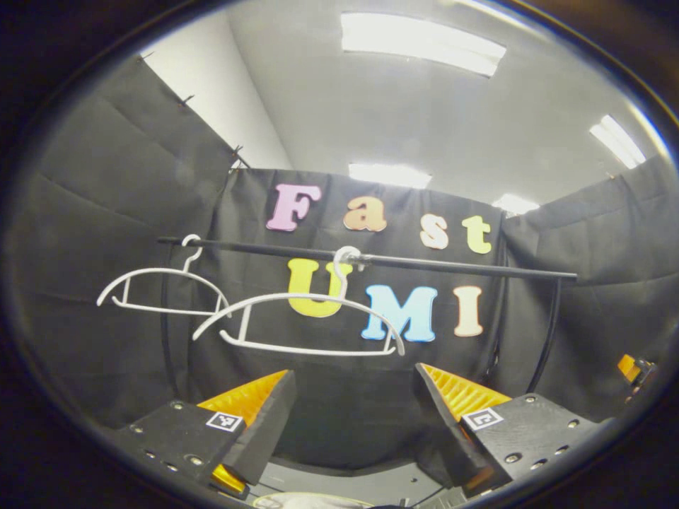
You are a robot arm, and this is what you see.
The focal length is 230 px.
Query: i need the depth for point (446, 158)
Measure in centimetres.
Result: About 246.1 cm
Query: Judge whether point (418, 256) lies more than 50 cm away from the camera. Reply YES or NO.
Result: YES
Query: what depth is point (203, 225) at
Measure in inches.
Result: About 45.4 in
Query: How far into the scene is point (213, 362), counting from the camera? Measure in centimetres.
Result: About 97.4 cm
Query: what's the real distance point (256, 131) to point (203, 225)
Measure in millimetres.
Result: About 1665 mm
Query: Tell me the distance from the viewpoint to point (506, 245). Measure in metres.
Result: About 0.971 m
